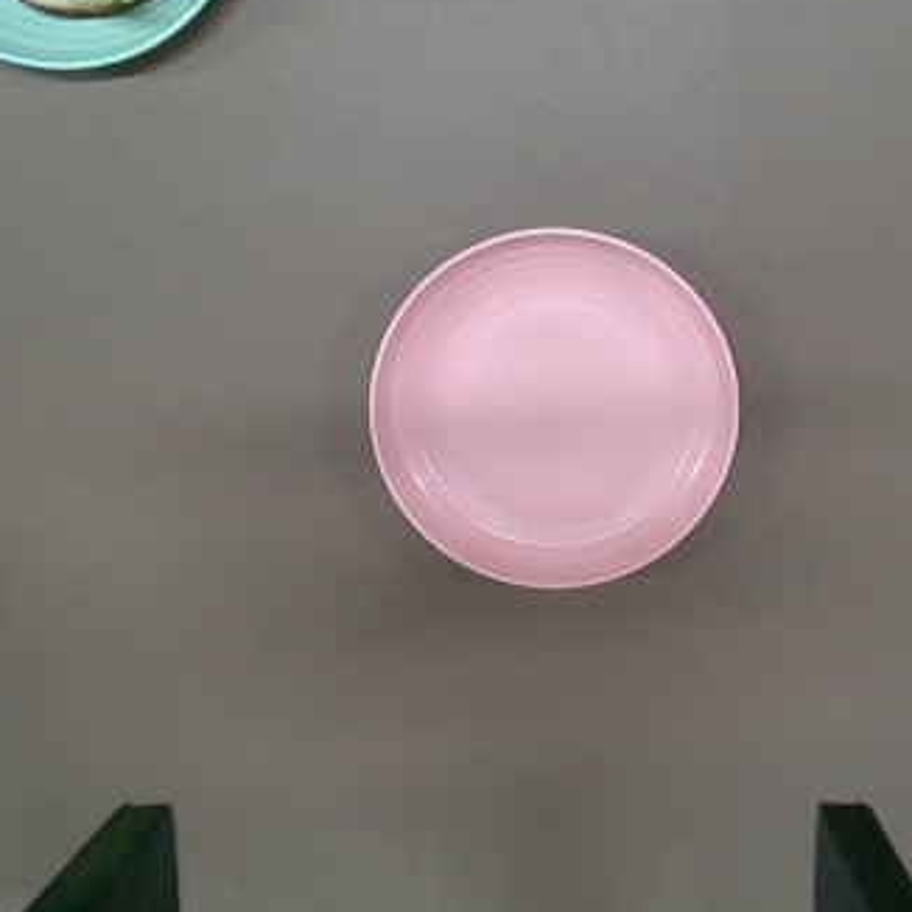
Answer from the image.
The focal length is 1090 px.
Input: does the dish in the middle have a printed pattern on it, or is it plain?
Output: it's plain and glossy, with no printed pattern.
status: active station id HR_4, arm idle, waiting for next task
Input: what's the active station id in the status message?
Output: the active station id is HR_4.
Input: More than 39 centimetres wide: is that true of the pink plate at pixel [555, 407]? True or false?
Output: False
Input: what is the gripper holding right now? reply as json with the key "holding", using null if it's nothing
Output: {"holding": null}
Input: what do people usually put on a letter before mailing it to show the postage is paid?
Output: a stamp
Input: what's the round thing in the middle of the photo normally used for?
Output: it's normally used for serving or holding food.
